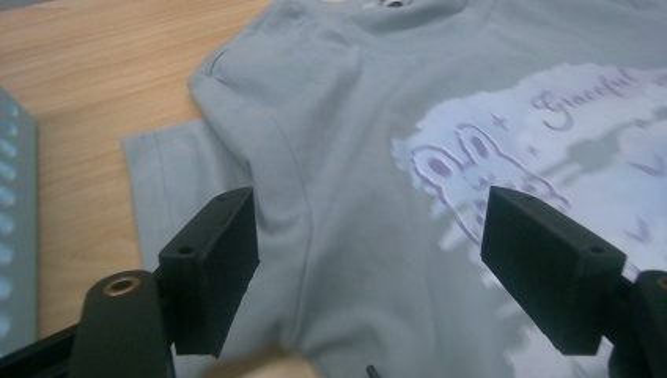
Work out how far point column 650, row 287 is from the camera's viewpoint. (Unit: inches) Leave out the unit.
2.5

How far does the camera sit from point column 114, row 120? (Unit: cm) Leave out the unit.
20.6

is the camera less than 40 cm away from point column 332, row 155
yes

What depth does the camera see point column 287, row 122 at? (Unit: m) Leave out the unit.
0.192

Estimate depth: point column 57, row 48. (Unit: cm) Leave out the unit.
23.9

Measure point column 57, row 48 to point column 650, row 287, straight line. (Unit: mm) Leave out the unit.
331

